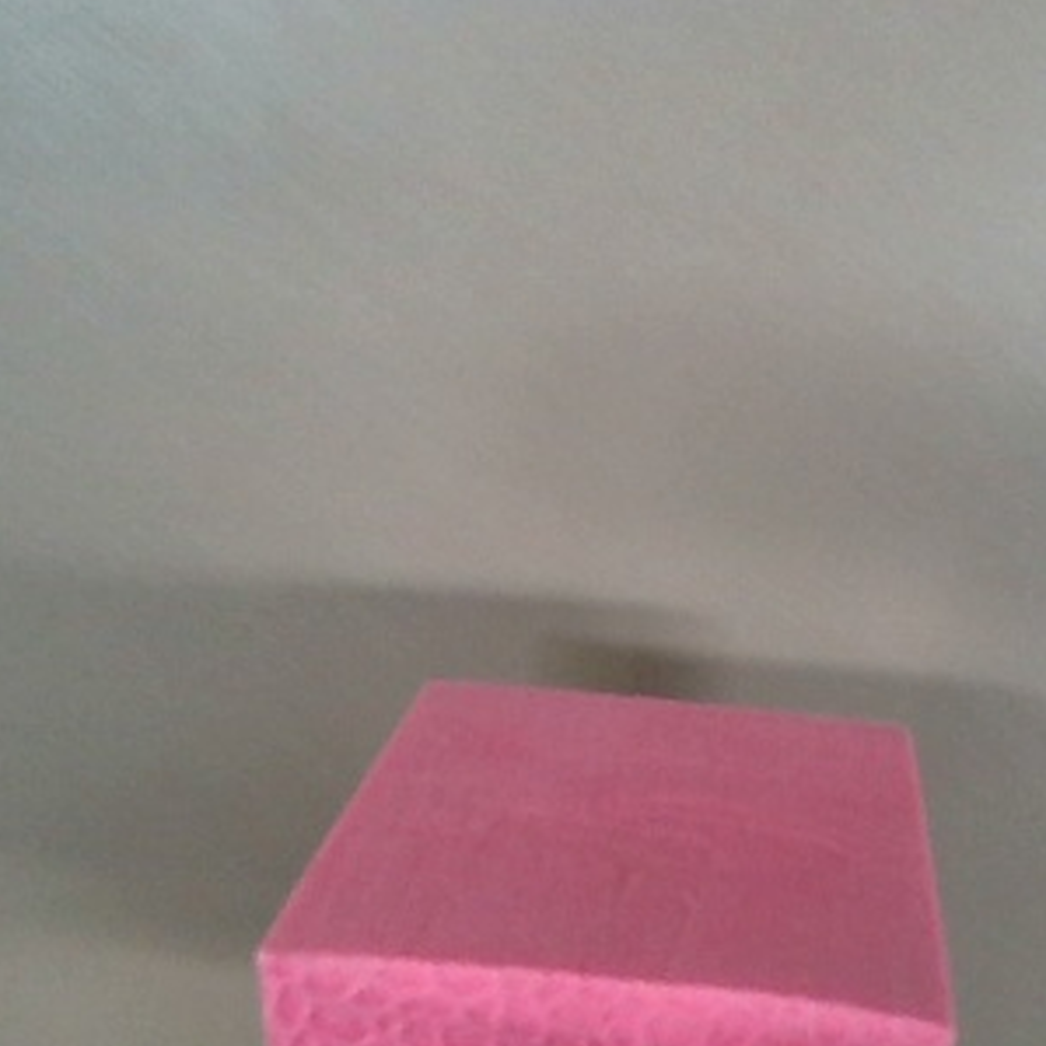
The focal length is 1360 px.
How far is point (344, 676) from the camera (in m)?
0.212
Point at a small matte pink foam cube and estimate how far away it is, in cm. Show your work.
Position in the image: (613, 925)
Edge pixels: (284, 911), (943, 956)
Size in the image = √((943 − 284)² + (956 − 911)²) = 661 px
True size ≈ 5.9 cm
Depth = focal length × true size / size in the image = 1360 × 5.9 / 661 = 12.1 cm
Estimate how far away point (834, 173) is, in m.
0.194
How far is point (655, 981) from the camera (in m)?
0.113
